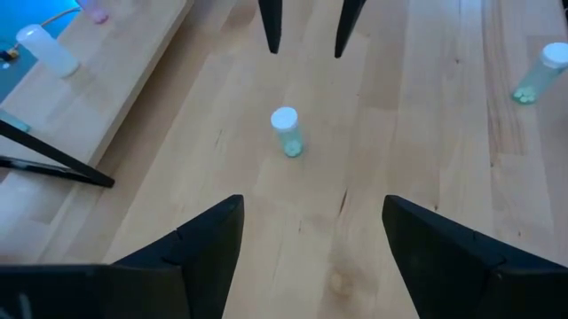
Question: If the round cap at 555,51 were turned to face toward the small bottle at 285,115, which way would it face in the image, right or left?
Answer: left

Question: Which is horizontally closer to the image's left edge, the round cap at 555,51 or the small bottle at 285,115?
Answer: the small bottle

